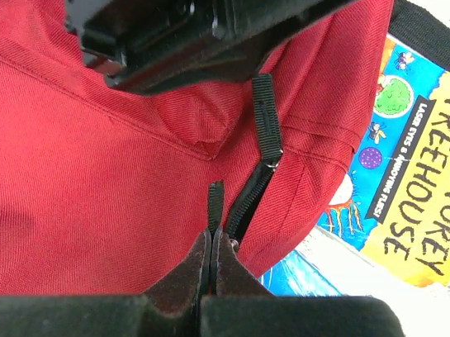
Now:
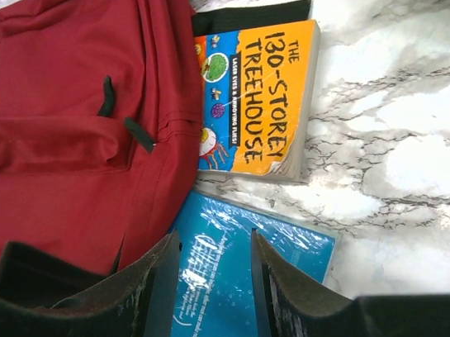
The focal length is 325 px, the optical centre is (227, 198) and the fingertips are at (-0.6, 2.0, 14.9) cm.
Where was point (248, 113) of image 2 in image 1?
[410, 188]
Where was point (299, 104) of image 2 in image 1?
out of view
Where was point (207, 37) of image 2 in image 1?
[397, 46]
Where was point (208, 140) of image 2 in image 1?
[340, 188]
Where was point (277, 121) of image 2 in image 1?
[445, 224]
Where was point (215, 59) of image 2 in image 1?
[396, 87]
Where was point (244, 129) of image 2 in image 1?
[397, 206]
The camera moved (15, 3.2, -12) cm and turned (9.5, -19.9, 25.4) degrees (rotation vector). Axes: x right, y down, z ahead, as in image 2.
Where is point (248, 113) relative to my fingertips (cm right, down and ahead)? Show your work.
Same point in image 1: (410, 188)
Lens distortion: small
Corrected for the turn = (410, 188) rotated by (-9.5, 19.9, -25.4) degrees = (576, 115)
Disparity in x = 576 − 248 = 328 px
Pixels from centre = 576 − 227 = 349 px
Depth = (focal length × move right − pixels from centre × move ahead) ÷ disparity = (325 × 15 − 349 × (-12)) ÷ 328 = (4875 − (-4188)) ÷ 328 = 9063 ÷ 328 = 27.6 cm
Right of the camera = (x − centre x) × depth ÷ focal length = (248 − 227) × 27.6 ÷ 325 = 1.8 cm
Down from the camera = (y − centre y) × depth ÷ focal length = (113 − 198) × 27.6 ÷ 325 = -7.2 cm
Offset = (right, down, depth) − fingertips = (1.8, -7.2, 27.6) − (-0.6, 2.0, 14.9) = (2.4, -9.2, 12.7) cm
Would the fingertips close on that exact spot? no
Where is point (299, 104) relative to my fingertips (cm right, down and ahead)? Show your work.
Same point in image 1: out of view, so can't triangulate
Depth ≈ 25.3 cm
Right of the camera = (x − centre x) × depth ÷ focal length = (299 − 227) × 25.3 ÷ 325 = 5.6 cm
Down from the camera = (y − centre y) × depth ÷ focal length = (104 − 198) × 25.3 ÷ 325 = -7.3 cm
Offset = (right, down, depth) − fingertips = (5.6, -7.3, 25.3) − (-0.6, 2.0, 14.9) = (6.2, -9.3, 10.4) cm
Would the fingertips close on that exact spot? no
